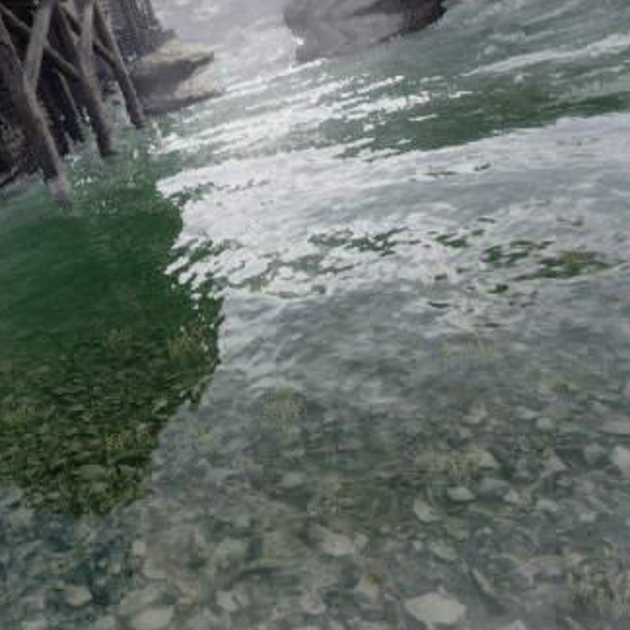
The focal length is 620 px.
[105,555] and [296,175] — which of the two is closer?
[105,555]

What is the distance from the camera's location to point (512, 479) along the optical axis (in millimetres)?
3959

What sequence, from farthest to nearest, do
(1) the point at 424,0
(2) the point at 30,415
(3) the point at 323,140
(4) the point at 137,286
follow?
(1) the point at 424,0 → (3) the point at 323,140 → (4) the point at 137,286 → (2) the point at 30,415

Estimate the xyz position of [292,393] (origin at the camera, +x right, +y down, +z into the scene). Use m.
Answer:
(-0.22, 0.64, 5.12)

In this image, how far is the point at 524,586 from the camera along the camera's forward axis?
3307 mm

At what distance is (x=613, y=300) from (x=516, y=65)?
411 inches

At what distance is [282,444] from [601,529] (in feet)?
6.43

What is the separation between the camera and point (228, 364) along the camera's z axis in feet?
18.7

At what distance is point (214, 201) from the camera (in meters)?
10.5

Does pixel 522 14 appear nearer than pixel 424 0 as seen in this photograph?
Yes

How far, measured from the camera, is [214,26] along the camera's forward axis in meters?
56.8

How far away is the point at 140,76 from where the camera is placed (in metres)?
24.1

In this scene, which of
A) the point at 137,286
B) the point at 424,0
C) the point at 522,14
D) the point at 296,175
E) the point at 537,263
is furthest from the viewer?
the point at 424,0

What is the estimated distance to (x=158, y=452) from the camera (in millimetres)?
4655

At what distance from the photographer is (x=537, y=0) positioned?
19.5 metres

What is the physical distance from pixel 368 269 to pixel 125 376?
9.46 ft

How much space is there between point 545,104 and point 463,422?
851cm

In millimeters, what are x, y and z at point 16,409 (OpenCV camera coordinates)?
(-2869, 907, 5535)

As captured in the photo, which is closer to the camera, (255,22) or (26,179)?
(26,179)

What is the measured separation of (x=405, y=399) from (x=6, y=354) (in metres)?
4.55

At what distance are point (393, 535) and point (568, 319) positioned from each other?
2.51 m

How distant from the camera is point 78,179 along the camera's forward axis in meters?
14.8

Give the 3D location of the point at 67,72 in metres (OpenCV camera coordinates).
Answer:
(-6.51, -6.34, 15.42)
